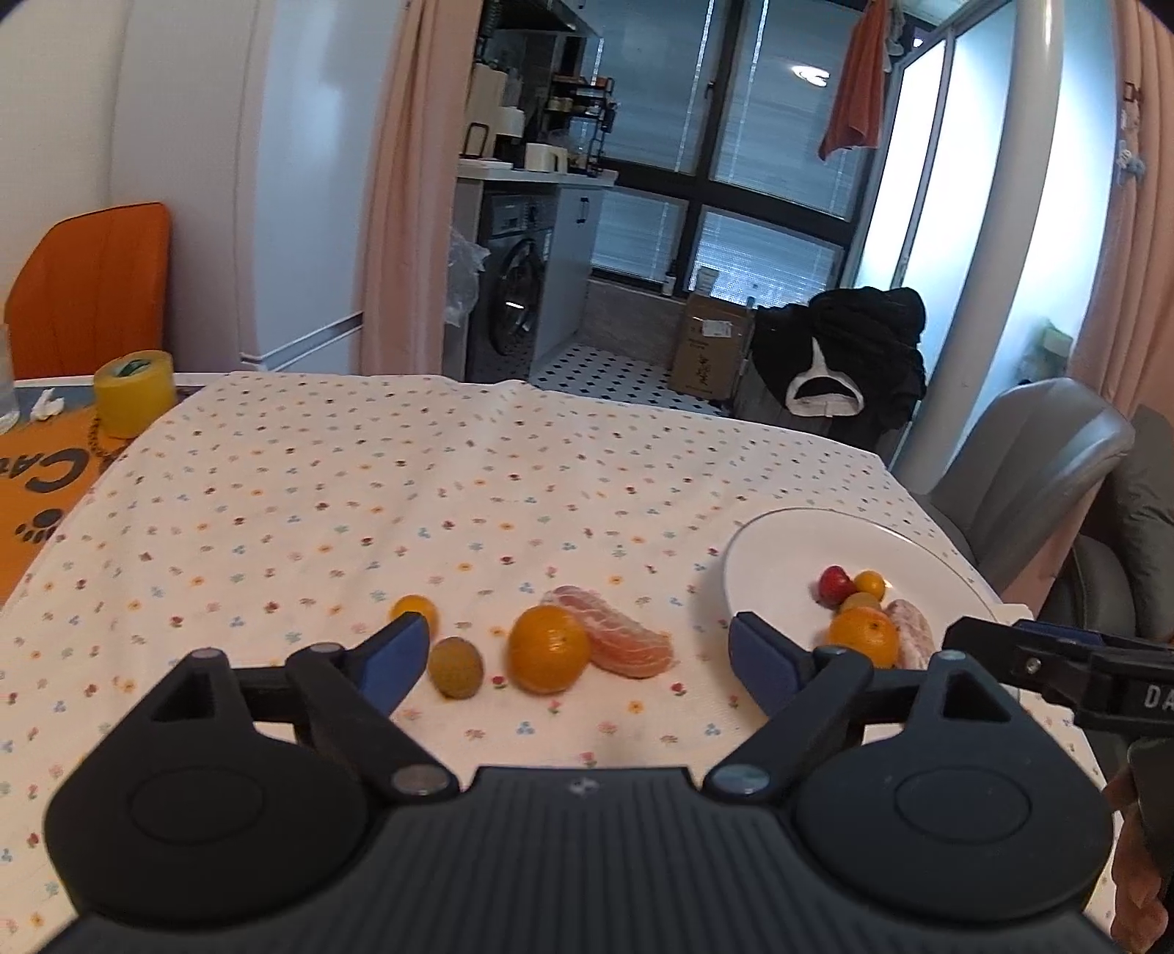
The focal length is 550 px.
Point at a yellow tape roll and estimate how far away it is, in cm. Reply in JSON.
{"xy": [134, 393], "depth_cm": 32.9}
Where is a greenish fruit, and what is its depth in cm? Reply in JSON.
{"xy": [456, 666], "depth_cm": 22.4}
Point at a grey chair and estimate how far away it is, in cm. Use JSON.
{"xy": [1043, 456], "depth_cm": 81.3}
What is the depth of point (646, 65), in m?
2.162
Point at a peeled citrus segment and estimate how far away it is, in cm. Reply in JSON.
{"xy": [624, 639], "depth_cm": 25.3}
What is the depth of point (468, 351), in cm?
165.1
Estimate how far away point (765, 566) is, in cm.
31.6
